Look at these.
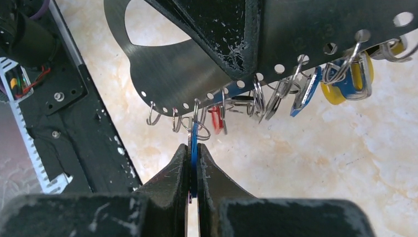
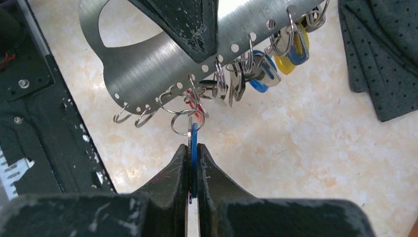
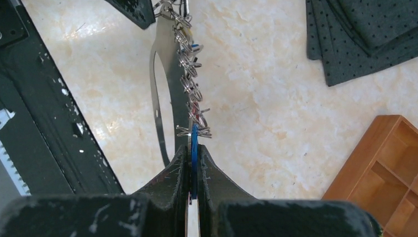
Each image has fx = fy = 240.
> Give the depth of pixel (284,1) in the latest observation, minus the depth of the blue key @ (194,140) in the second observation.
299 millimetres
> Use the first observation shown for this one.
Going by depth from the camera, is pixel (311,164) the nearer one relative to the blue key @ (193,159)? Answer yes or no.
No
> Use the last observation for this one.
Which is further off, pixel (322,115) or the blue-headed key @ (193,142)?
Pixel (322,115)
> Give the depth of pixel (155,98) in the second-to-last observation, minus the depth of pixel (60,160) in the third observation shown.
-207 millimetres
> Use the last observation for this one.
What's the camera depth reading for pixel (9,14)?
338 millimetres
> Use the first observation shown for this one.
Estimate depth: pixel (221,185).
84 millimetres
